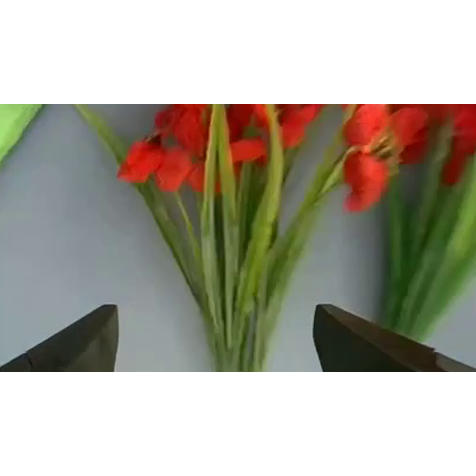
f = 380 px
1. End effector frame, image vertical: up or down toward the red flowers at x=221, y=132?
up
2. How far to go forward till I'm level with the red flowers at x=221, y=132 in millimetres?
50 mm
